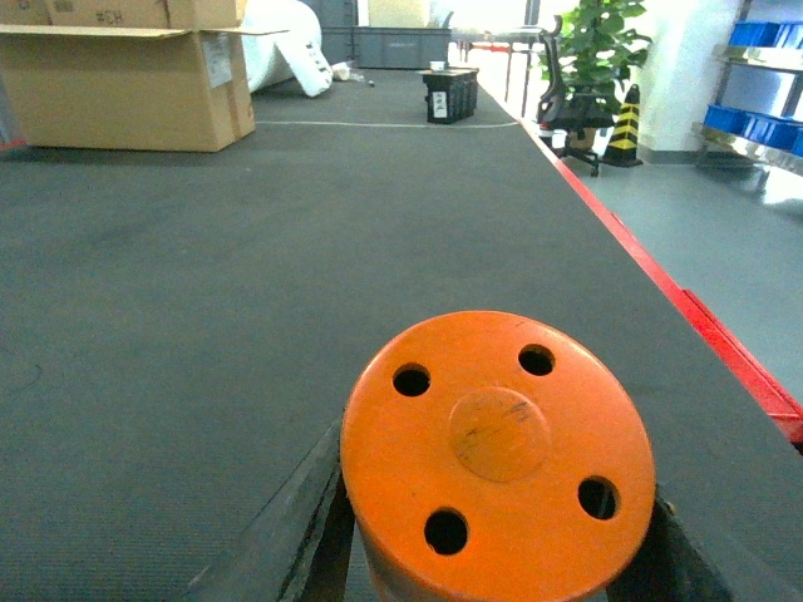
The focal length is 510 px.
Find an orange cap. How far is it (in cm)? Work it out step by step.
Location: (499, 470)
Endpoints: (341, 454), (651, 457)
Size in the image = sqrt((651 - 341)^2 + (457 - 454)^2) = 310 px
True size ≈ 4.4 cm
Depth = focal length * true size / size in the image = 510 * 4.4 / 310 = 7.2 cm
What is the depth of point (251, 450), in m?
0.376
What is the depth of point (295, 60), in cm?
181.7
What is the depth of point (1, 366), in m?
0.456
